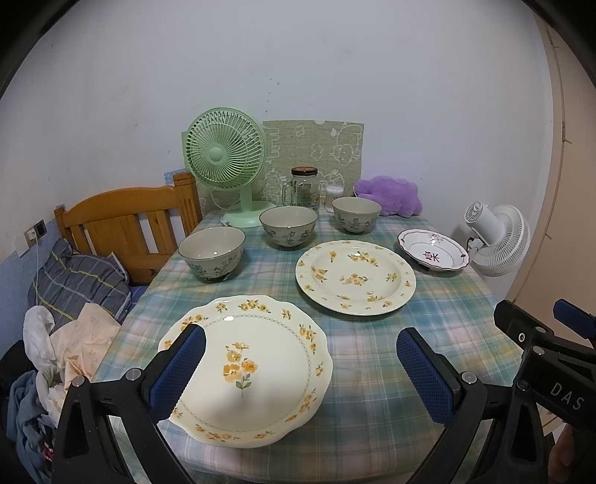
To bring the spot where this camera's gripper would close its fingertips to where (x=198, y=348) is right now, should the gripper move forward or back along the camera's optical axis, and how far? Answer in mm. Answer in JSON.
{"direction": "back", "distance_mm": 33}

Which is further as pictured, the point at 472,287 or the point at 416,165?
the point at 416,165

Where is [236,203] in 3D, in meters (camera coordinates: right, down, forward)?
(-0.204, -0.181, 0.700)

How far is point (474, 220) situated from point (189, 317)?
32.09 inches

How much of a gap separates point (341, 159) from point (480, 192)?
60.5 centimetres

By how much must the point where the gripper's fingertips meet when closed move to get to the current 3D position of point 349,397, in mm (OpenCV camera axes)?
(56, 121, 92)

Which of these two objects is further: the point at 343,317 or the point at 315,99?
the point at 315,99

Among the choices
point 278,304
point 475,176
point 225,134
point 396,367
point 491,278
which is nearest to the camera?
point 396,367

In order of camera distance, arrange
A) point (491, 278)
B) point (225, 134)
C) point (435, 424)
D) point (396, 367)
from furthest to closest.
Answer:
point (491, 278)
point (225, 134)
point (396, 367)
point (435, 424)

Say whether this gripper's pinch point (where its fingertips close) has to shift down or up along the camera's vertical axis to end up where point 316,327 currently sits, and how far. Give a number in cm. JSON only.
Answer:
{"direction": "down", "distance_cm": 4.8}

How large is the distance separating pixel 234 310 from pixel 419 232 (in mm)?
457

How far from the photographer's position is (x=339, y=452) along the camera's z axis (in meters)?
0.17

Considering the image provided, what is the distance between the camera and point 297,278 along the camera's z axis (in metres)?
0.36

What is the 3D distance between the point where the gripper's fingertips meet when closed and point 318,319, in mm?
205

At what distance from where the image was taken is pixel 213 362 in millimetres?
254

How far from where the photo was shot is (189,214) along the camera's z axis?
28.36 inches

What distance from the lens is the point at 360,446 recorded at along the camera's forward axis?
6.66 inches

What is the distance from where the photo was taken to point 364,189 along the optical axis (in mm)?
666

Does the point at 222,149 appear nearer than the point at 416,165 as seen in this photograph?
Yes

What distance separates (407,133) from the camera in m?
0.60

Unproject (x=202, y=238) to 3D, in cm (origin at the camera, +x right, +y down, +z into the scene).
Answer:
(-19.2, -4.2, 42.0)

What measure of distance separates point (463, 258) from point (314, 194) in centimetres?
41.0

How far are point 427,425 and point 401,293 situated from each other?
7.79 inches

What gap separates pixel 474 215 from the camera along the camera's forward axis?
1.949 feet

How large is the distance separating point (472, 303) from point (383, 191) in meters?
0.43

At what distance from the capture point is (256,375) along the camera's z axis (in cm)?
24.2

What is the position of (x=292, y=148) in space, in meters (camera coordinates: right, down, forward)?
(-0.025, -0.345, 0.650)
